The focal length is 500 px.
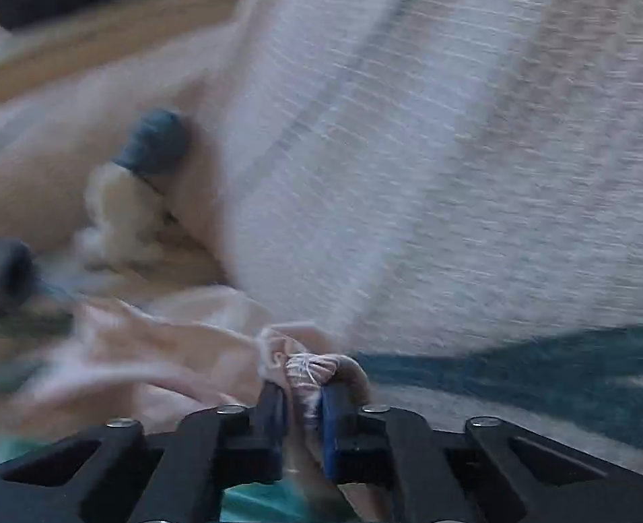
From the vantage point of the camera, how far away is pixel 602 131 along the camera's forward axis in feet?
0.432

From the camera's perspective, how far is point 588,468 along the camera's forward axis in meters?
0.069

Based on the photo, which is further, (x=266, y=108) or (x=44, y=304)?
(x=44, y=304)

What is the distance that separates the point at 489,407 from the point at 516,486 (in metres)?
0.088

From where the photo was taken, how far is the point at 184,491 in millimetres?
66

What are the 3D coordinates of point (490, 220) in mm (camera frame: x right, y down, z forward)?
(56, -14, 160)

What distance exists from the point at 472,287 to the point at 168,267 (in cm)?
29.3

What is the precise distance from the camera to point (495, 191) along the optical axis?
0.160 m

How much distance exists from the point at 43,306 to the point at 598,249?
391 mm

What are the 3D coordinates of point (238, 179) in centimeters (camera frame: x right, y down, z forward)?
(-5.6, -5.5, 33.4)

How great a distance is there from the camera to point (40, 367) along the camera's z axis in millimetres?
322

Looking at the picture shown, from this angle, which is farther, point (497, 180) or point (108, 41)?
point (108, 41)

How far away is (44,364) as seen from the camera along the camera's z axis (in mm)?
324

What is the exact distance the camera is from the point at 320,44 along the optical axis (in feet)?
0.880

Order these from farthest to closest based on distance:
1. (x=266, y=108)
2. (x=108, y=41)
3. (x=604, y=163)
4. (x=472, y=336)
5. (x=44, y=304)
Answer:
(x=108, y=41)
(x=44, y=304)
(x=266, y=108)
(x=472, y=336)
(x=604, y=163)

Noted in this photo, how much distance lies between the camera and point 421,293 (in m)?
0.179

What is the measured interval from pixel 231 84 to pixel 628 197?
31.5cm

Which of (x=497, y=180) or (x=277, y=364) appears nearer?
(x=277, y=364)

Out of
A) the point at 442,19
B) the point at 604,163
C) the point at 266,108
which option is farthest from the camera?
the point at 266,108

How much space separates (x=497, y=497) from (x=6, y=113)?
694 mm

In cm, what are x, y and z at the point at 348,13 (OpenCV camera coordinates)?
(1.5, -13.3, 24.8)

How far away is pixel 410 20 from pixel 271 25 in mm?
153

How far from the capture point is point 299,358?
0.132m
